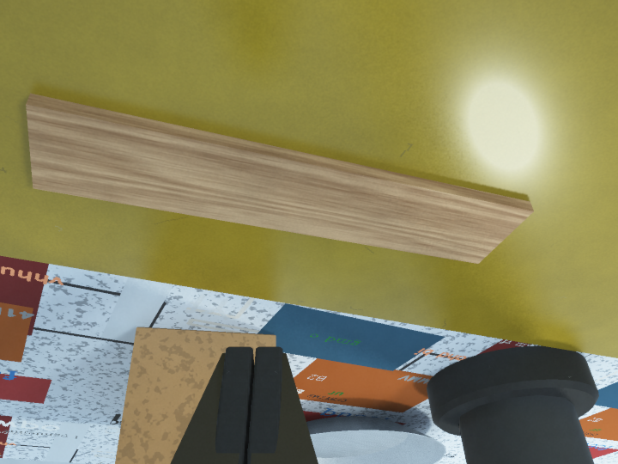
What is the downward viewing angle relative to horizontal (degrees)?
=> 37
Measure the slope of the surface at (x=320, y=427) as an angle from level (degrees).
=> 33
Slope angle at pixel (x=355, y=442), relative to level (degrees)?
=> 0
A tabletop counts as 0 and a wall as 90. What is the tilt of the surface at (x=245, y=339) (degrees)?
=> 90
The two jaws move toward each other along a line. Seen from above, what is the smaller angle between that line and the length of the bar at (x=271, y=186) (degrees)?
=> 18
